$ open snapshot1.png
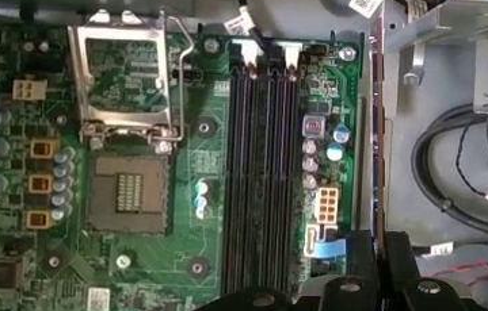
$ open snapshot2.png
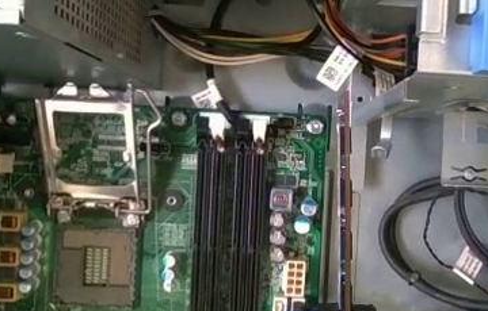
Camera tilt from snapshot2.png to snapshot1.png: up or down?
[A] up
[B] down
[B]
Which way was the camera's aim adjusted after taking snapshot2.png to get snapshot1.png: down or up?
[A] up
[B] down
[B]
